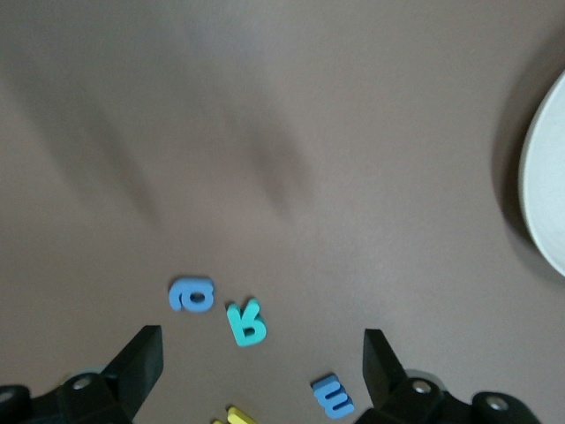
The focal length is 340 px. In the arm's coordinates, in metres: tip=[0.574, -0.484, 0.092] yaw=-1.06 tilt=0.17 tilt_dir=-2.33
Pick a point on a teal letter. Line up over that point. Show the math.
Teal letter: pixel (246, 322)
Where the gripper would land: (264, 264)
Offset right in the image ≈ -0.015 m
Offset up in the image ≈ -0.045 m
Image right, in the arm's axes = (cos(yaw), sin(yaw)) = (cos(-1.06), sin(-1.06)) = (0.489, -0.872)
Image up, in the arm's axes = (-sin(yaw), cos(yaw)) = (0.872, 0.489)
Move = offset right · image right + offset up · image up = -0.015 · (0.489, -0.872) + (-0.045) · (0.872, 0.489) = (-0.047, -0.009) m
Goal = tip + move = (0.574, -0.484) + (-0.047, -0.009) = (0.527, -0.493) m
Length of the move = √((-0.047)² + (-0.009)²) = 0.048 m
Lined up to begin with (within 0.02 m)? 0.048 ≥ 0.02, so no
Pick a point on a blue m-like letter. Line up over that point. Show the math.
Blue m-like letter: pixel (333, 396)
Where the gripper would land: (264, 264)
Offset right in the image ≈ 0.054 m
Offset up in the image ≈ -0.121 m
Image right, in the arm's axes = (cos(yaw), sin(yaw)) = (cos(-1.06), sin(-1.06)) = (0.489, -0.872)
Image up, in the arm's axes = (-sin(yaw), cos(yaw)) = (0.872, 0.489)
Move = offset right · image right + offset up · image up = 0.054 · (0.489, -0.872) + (-0.121) · (0.872, 0.489) = (-0.079, -0.106) m
Goal = tip + move = (0.574, -0.484) + (-0.079, -0.106) = (0.495, -0.590) m
Length of the move = √((-0.079)² + (-0.106)²) = 0.132 m
Lined up to begin with (within 0.02 m)? 0.132 ≥ 0.02, so no
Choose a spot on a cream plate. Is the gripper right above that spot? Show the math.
Cream plate: pixel (545, 204)
Where the gripper would land: (264, 264)
Offset right in the image ≈ 0.206 m
Offset up in the image ≈ 0.043 m
Image right, in the arm's axes = (cos(yaw), sin(yaw)) = (cos(-1.06), sin(-1.06)) = (0.489, -0.872)
Image up, in the arm's axes = (-sin(yaw), cos(yaw)) = (0.872, 0.489)
Move = offset right · image right + offset up · image up = 0.206 · (0.489, -0.872) + 0.043 · (0.872, 0.489) = (0.138, -0.159) m
Goal = tip + move = (0.574, -0.484) + (0.138, -0.159) = (0.712, -0.643) m
Length of the move = √(0.138² + (-0.159)²) = 0.211 m
Lined up (within 0.02 m)? 0.211 ≥ 0.02, so no
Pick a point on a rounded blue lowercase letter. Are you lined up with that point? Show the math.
Rounded blue lowercase letter: pixel (191, 294)
Where the gripper would land: (264, 264)
Offset right in the image ≈ -0.057 m
Offset up in the image ≈ -0.021 m
Image right, in the arm's axes = (cos(yaw), sin(yaw)) = (cos(-1.06), sin(-1.06)) = (0.489, -0.872)
Image up, in the arm's axes = (-sin(yaw), cos(yaw)) = (0.872, 0.489)
Move = offset right · image right + offset up · image up = -0.057 · (0.489, -0.872) + (-0.021) · (0.872, 0.489) = (-0.046, 0.039) m
Goal = tip + move = (0.574, -0.484) + (-0.046, 0.039) = (0.528, -0.445) m
Length of the move = √((-0.046)² + 0.039²) = 0.060 m
Lined up (within 0.02 m)? 0.060 ≥ 0.02, so no
